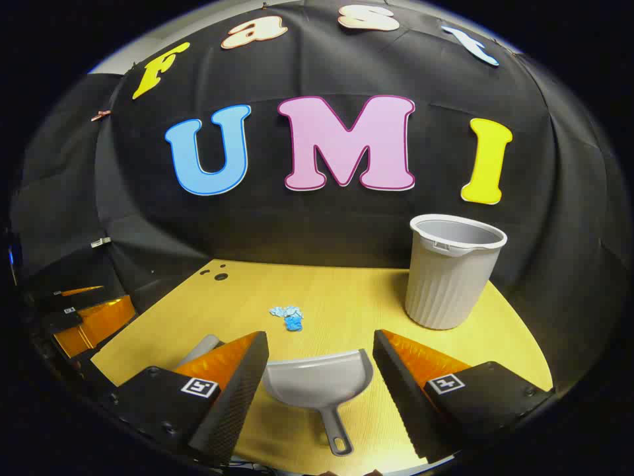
The ribbed grey garbage bin at (452, 271) and the grey dustpan at (319, 382): distance?
roughly 33.5 centimeters
Which is nearer in depth, the ribbed grey garbage bin at (452, 271) or the surface at (450, 180)?
the ribbed grey garbage bin at (452, 271)
Which lies at a shorter distance from the camera: the grey dustpan at (319, 382) or the surface at (411, 131)?
the grey dustpan at (319, 382)
Give the depth of the surface at (352, 305) relative to the camera.
roughly 51.2 centimeters
Compare the surface at (452, 210) with the surface at (390, 110): which one is closer to the camera?
the surface at (390, 110)
